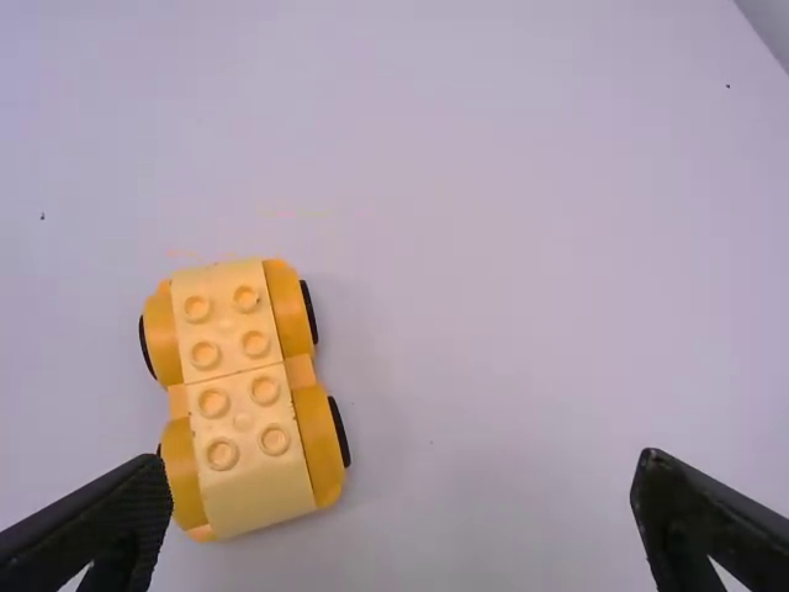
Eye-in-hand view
Query: I'd like to know the width of the pale yellow block at x=253, y=475. Tell me briefly.
Result: The pale yellow block at x=253, y=475: about 3.1 cm.
Query: How long is the pale yellow block at x=253, y=475 at its longest point? Tell me briefly.
Result: Estimated 4.9 cm.
Query: Identify the one closer to the camera: the black wheel at x=333, y=403 or the pale yellow block at x=253, y=475. Tell me briefly.
Result: The pale yellow block, by the look of it.
